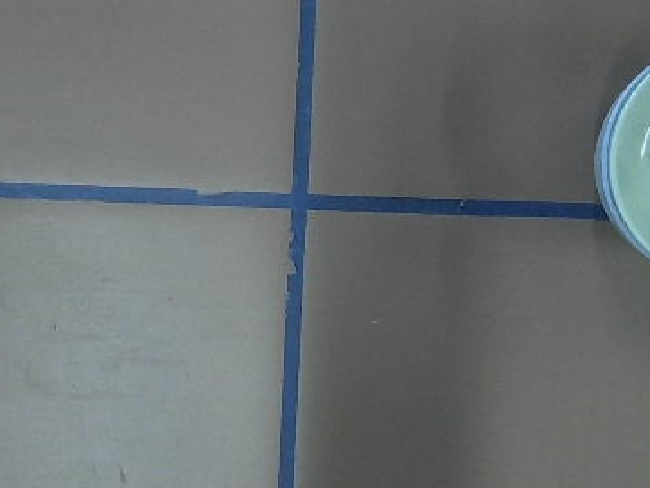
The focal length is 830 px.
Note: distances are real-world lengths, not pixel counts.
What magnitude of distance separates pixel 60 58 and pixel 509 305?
0.32m

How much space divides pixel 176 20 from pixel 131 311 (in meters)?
0.18

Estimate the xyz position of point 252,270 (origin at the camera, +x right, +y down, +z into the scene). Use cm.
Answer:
(-4.6, 1.6, 52.3)

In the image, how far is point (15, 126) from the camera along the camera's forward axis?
0.51m

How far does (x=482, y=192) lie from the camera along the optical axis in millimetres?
531

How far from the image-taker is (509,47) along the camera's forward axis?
1.728ft

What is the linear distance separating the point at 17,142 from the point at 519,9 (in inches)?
12.68

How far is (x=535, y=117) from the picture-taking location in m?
0.53

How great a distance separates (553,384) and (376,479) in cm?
12.7

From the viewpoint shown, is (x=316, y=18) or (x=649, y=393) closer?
(x=316, y=18)

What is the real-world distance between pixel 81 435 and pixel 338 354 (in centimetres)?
17.2

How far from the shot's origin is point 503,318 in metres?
0.54

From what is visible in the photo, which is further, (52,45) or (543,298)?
(543,298)

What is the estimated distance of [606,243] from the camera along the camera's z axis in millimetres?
541

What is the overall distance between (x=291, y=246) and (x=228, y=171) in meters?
0.06

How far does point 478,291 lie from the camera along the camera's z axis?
1.756ft

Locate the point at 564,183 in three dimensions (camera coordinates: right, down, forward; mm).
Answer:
(148, -37, 536)

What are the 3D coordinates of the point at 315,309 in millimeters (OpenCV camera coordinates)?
(-7, 41, 527)

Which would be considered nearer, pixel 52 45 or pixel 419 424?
pixel 52 45

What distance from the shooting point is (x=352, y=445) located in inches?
21.08

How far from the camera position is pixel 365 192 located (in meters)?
0.53
